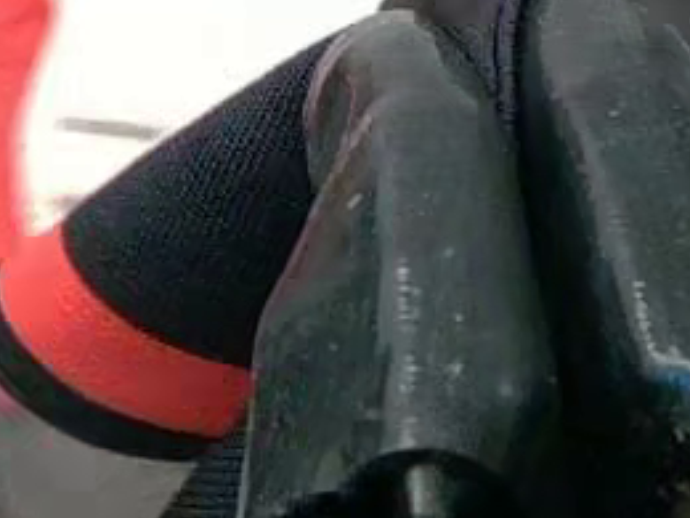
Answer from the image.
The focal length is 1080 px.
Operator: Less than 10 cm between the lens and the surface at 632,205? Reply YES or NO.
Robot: YES
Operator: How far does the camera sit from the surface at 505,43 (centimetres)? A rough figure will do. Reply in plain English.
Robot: Somewhere near 8 cm.
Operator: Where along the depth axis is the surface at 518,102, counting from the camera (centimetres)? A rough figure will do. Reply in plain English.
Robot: It's about 8 cm away.
